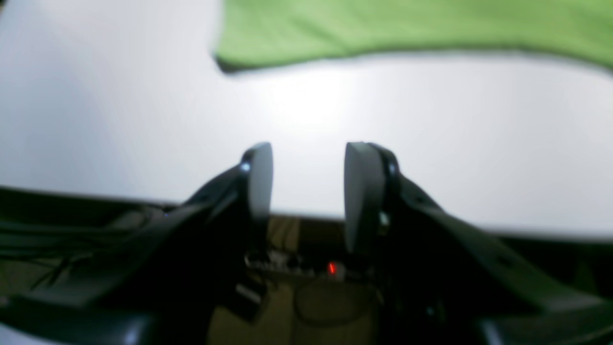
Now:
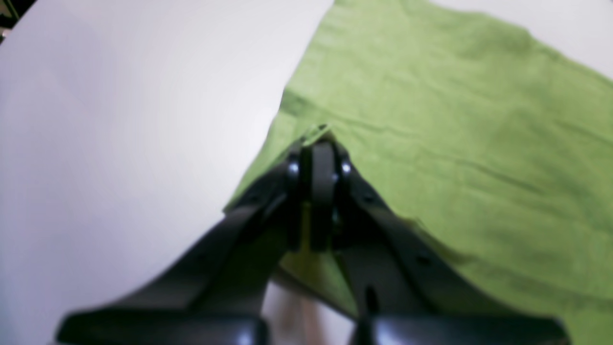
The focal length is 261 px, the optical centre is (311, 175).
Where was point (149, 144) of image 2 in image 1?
out of view
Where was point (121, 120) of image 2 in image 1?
out of view
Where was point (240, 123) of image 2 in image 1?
out of view
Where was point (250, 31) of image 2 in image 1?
out of view
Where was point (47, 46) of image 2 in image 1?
out of view
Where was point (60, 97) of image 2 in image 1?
out of view
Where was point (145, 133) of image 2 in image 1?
out of view
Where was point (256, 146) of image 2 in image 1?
out of view
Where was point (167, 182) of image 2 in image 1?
out of view
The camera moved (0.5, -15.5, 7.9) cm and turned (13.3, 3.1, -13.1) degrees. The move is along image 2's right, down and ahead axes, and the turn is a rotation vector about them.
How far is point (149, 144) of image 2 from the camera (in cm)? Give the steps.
Same point in image 1: out of view, so can't triangulate
Depth by eye ≈ 20.3 cm
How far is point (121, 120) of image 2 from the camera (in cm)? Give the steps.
Same point in image 1: out of view, so can't triangulate
Depth by eye ≈ 21.3 cm
